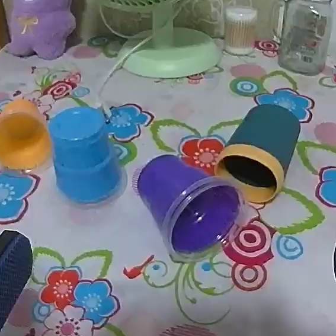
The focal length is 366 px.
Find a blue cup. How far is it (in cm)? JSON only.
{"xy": [84, 157], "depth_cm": 31.4}
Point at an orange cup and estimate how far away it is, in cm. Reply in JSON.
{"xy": [16, 135], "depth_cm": 40.3}
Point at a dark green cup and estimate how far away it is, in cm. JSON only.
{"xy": [259, 154], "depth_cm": 31.9}
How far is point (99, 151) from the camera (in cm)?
32.0
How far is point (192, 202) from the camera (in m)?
0.33
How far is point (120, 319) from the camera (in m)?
0.25
